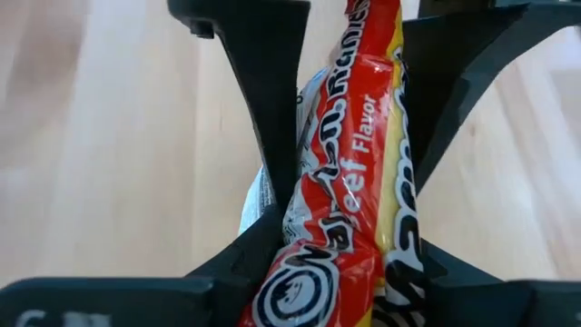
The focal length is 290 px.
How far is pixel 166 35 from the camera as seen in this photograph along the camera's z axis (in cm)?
20.3

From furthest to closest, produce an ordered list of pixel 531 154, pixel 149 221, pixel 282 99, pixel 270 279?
1. pixel 531 154
2. pixel 149 221
3. pixel 282 99
4. pixel 270 279

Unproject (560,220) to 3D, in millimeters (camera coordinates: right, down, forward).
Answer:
(171, 35, 186)

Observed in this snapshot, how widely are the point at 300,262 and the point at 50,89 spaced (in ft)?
0.711

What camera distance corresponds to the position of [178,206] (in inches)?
6.96

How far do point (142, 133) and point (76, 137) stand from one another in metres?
0.041

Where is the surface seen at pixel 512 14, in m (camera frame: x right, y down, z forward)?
(0.069, -0.048, 0.091)

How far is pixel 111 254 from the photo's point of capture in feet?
0.553

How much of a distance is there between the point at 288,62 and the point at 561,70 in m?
0.239

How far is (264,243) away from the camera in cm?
7.5

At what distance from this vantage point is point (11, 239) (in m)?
0.168

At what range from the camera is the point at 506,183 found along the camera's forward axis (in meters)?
0.190

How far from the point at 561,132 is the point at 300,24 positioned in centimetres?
22.1

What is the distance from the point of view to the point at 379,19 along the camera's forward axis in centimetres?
8.3

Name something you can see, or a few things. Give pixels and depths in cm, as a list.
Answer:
- red-and-yellow noodle packet (349,182): 6.9 cm

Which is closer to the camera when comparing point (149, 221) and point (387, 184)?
point (387, 184)

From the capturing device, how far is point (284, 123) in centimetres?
8.9

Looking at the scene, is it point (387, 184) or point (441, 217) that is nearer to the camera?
point (387, 184)
